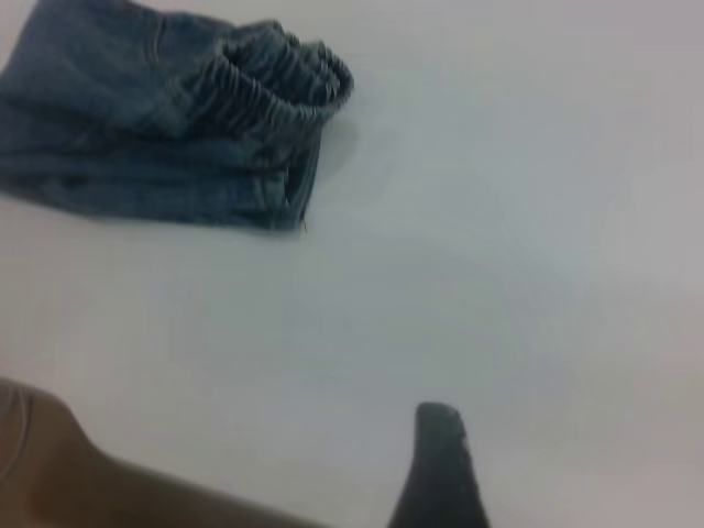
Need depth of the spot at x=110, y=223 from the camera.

49.6 cm.

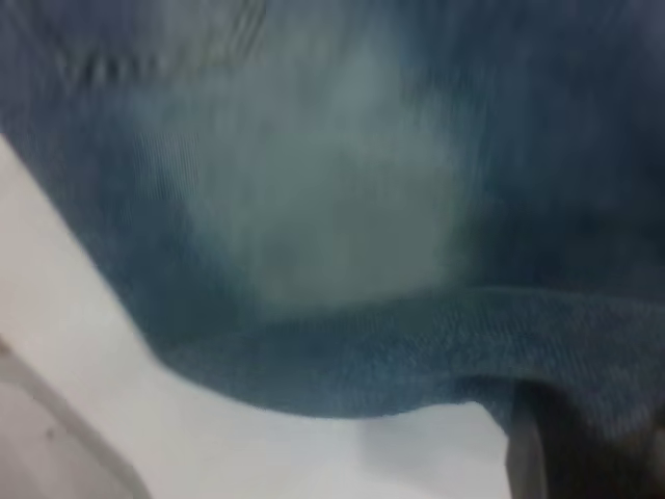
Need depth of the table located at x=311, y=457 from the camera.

24.1 cm.

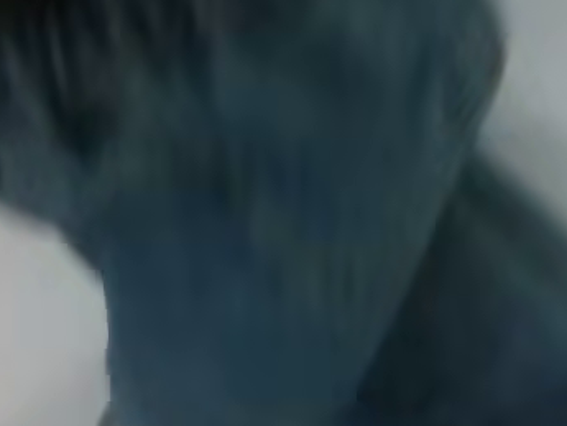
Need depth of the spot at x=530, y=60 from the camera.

42.1 cm.

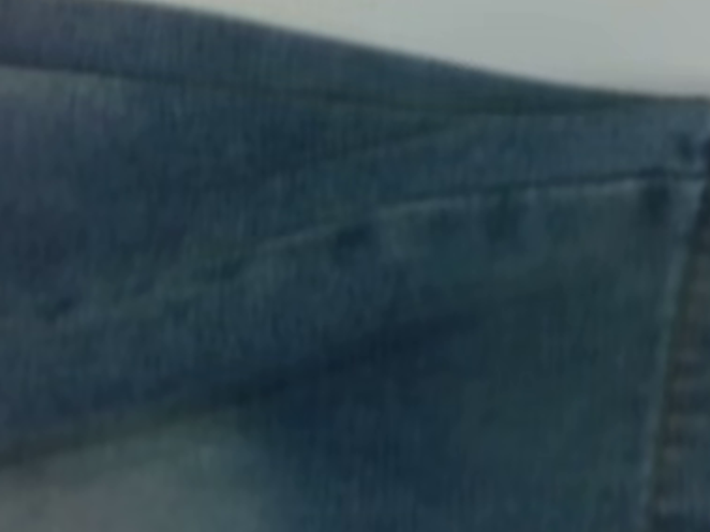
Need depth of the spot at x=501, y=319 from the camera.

24.7 cm.

